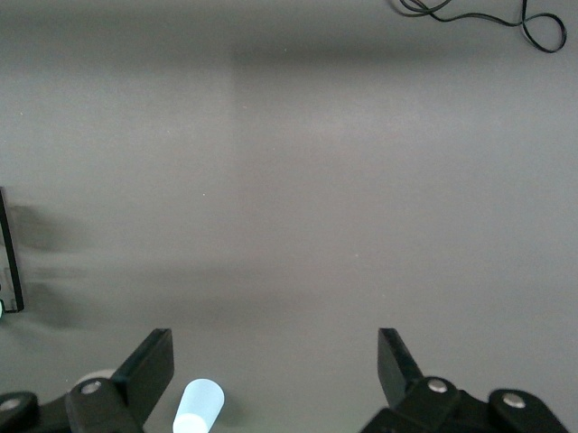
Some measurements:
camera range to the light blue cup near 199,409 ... 57.1 centimeters.
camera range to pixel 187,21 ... 54.5 centimeters.
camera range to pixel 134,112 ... 56.9 centimeters.
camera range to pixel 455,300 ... 60.6 centimeters.
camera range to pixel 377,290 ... 60.6 centimeters.
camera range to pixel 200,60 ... 55.4 centimeters.
